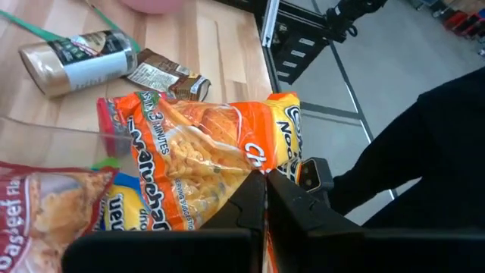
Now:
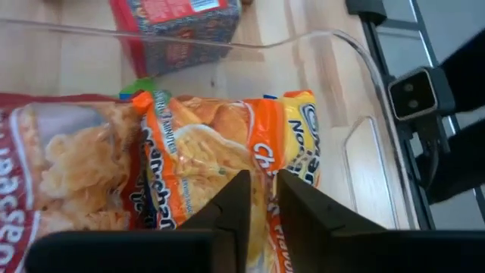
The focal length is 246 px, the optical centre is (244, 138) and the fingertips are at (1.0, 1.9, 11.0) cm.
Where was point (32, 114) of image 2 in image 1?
[38, 180]
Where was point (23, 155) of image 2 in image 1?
[28, 204]
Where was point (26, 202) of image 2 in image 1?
[23, 232]
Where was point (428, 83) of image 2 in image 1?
[315, 169]
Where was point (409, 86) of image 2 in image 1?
[306, 169]
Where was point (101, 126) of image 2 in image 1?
[77, 189]
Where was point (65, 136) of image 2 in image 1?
[55, 194]
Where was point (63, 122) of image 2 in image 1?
[55, 185]
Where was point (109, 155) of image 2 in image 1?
[79, 207]
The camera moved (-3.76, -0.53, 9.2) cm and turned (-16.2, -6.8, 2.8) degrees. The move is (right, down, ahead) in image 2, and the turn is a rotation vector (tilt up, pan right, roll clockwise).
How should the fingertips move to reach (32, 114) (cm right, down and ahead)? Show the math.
In image 1: (38, 180)
Lens distortion: small
Corrected for the turn = (38, 180) rotated by (16.2, 6.8, -2.8) degrees = (86, 118)
Parallax in x = 86 - 32 = 54 px
Pixels from centre = 86 - 244 = -158 px
Depth = (focal length · move right - pixels from centre · move ahead) / parallax = (246 · (-3.76) - (-158) · 9.2) / 54 = (-924.96 - (-1453.6)) / 54 = 528.64 / 54 = 9.8 cm
Right of the camera = (x - centre x) · depth / focal length = (32 - 244) · 9.8 / 246 = -8.4 cm
Down from the camera = (y - centre y) · depth / focal length = (114 - 138) · 9.8 / 246 = -1.0 cm
Offset = (right, down, depth) - fingertips = (-8.4, -1.0, 9.8) - (1.0, 1.9, 11.0) = (-9.4, -2.9, -1.2) cm
Between the fingers? no
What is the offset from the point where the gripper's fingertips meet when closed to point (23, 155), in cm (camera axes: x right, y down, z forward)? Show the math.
In image 1: (28, 204)
Lens distortion: small
Corrected for the turn = (28, 204) rotated by (16.2, 6.8, -2.8) degrees = (83, 139)
Parallax in x = 83 - 23 = 60 px
Pixels from centre = 83 - 244 = -161 px
Depth = (focal length · move right - pixels from centre · move ahead) / parallax = (246 · (-3.76) - (-161) · 9.2) / 60 = (-924.96 - (-1481.2)) / 60 = 556.24 / 60 = 9.3 cm
Right of the camera = (x - centre x) · depth / focal length = (23 - 244) · 9.3 / 246 = -8.4 cm
Down from the camera = (y - centre y) · depth / focal length = (155 - 138) · 9.3 / 246 = 0.6 cm
Offset = (right, down, depth) - fingertips = (-8.4, 0.6, 9.3) - (1.0, 1.9, 11.0) = (-9.4, -1.3, -1.7) cm
Between the fingers? no
